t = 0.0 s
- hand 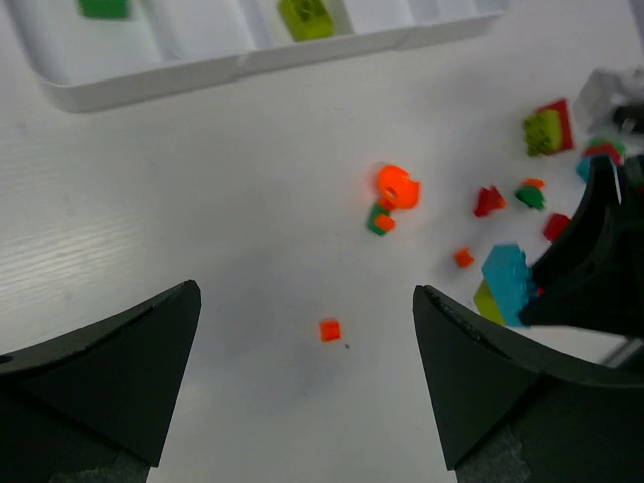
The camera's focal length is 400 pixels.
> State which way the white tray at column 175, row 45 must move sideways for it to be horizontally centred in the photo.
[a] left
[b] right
b
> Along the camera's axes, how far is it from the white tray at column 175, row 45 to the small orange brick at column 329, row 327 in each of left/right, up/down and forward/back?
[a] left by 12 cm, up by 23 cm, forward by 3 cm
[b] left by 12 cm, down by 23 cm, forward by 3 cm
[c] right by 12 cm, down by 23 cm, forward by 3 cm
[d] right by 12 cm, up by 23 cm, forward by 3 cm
c
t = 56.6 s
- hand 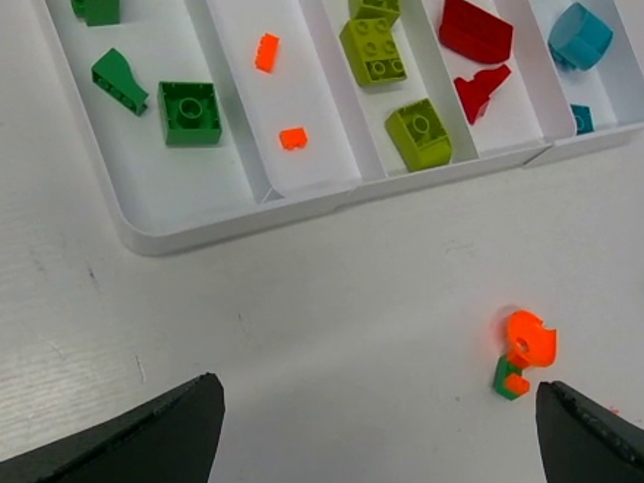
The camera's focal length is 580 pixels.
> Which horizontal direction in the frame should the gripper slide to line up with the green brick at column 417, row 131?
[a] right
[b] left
a
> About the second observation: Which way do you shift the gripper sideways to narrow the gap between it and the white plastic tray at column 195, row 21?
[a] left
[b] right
a
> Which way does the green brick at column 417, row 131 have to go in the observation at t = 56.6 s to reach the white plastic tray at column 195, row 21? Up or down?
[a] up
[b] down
a
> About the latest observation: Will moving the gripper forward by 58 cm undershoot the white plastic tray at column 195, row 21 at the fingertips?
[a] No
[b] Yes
a
